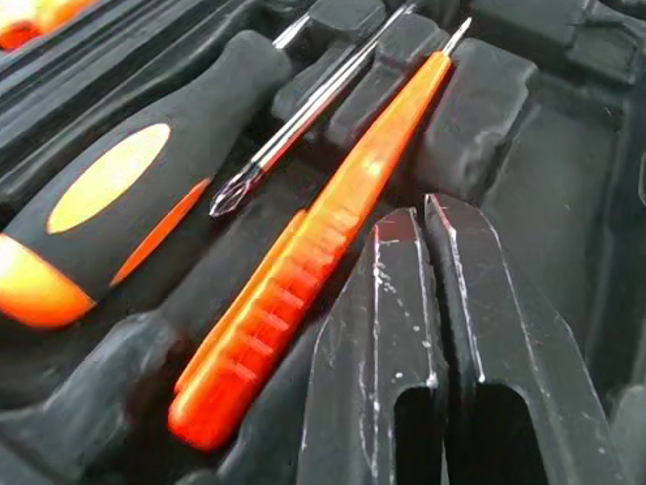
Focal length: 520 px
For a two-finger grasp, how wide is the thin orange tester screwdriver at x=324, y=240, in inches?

0.5 inches

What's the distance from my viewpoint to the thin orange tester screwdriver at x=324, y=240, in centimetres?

10.1 centimetres

